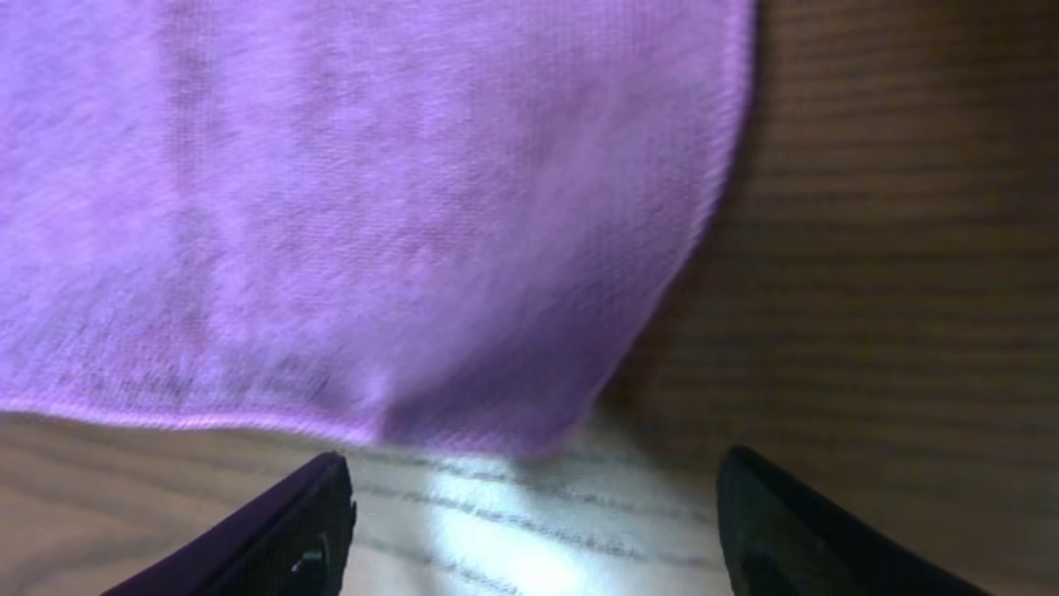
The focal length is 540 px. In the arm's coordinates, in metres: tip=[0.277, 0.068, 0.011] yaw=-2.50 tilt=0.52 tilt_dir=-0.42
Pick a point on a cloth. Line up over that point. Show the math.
Cloth: at (358, 201)
Going straight down, the gripper lands at: (553, 457)
Offset right in the picture ≈ -0.046 m
Offset up in the picture ≈ 0.058 m
Picture right, in the arm's axes = (cos(yaw), sin(yaw)) = (cos(-2.50), sin(-2.50)) = (-0.801, -0.598)
Picture up, in the arm's axes = (-sin(yaw), cos(yaw)) = (0.598, -0.801)
Move = offset right * picture right + offset up * picture up = -0.046 * (-0.801, -0.598) + 0.058 * (0.598, -0.801) = (0.072, -0.019) m
Target = tip + move = (0.277, 0.068) + (0.072, -0.019) = (0.349, 0.049) m
Distance to move = sqrt(0.072^2 + (-0.019)^2) = 0.074 m
Lined up before moving (within 0.02 m)? 0.074 >= 0.02, so no
